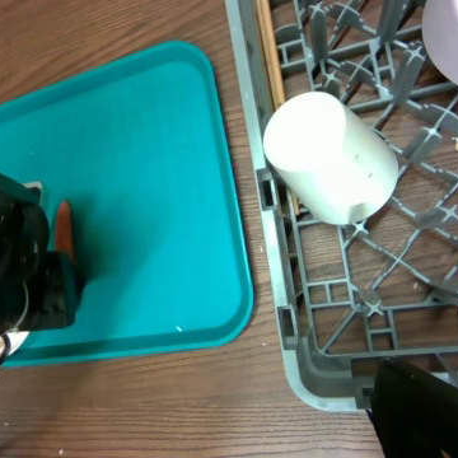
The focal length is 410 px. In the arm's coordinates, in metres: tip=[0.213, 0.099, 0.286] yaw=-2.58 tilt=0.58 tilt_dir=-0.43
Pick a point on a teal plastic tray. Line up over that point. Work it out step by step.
Teal plastic tray: pixel (112, 135)
Going straight down, the gripper lands at: (275, 293)
Offset right in the image ≈ -0.182 m
Offset up in the image ≈ 0.151 m
Image right, in the arm's axes = (cos(yaw), sin(yaw)) = (cos(-2.58), sin(-2.58)) = (-0.846, -0.533)
Image up, in the arm's axes = (-sin(yaw), cos(yaw)) = (0.533, -0.846)
Move = offset right * image right + offset up * image up = -0.182 * (-0.846, -0.533) + 0.151 * (0.533, -0.846) = (0.234, -0.031) m
Target = tip + move = (0.213, 0.099) + (0.234, -0.031) = (0.447, 0.068) m
Distance to move = sqrt(0.234^2 + (-0.031)^2) = 0.236 m
Lined up before moving (within 0.02 m)? 0.236 >= 0.02, so no
